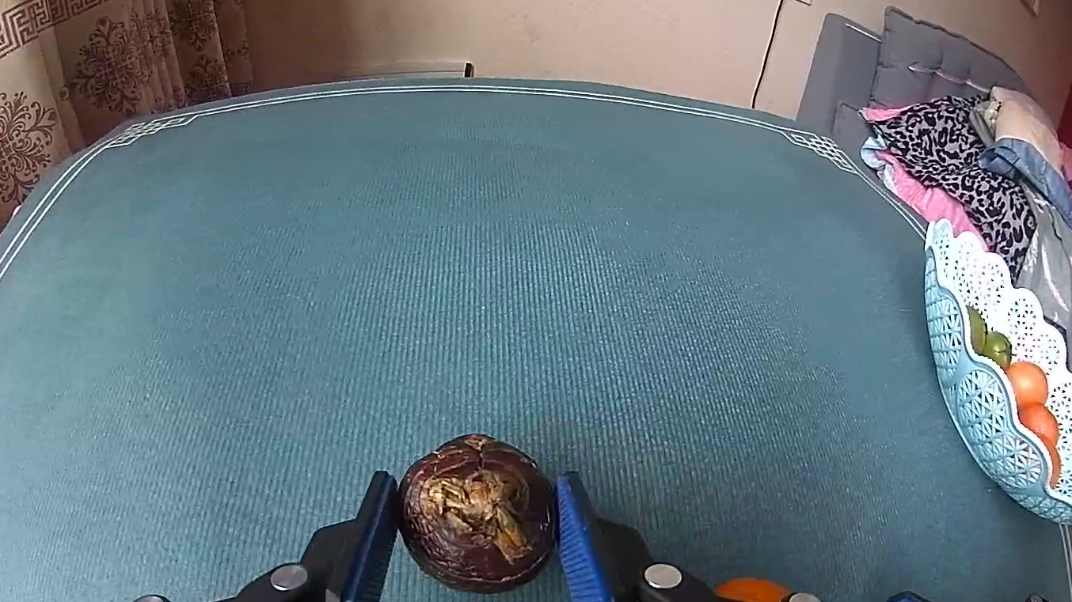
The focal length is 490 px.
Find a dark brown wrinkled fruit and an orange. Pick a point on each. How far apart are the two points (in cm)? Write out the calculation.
Dark brown wrinkled fruit: at (479, 515), depth ≈ 10.0 cm
Orange: at (752, 586), depth ≈ 10.6 cm
Difference across the image ≈ 7.9 cm
Depth difference = 10.6 − 10.0 = 0.6 cm
Straight-line distance = √(difference across the image² + depth difference²) = √(7.9² + 0.6²) = 7.9 cm
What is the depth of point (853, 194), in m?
0.307
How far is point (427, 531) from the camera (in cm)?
10.2
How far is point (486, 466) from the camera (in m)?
0.108
